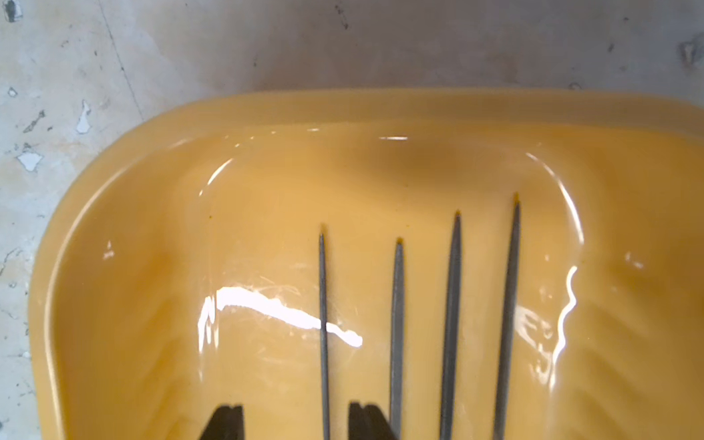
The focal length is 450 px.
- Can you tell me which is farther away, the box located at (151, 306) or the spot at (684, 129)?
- the box located at (151, 306)
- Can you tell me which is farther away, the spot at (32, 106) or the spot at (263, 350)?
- the spot at (263, 350)
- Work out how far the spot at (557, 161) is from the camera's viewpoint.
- 15.5 cm
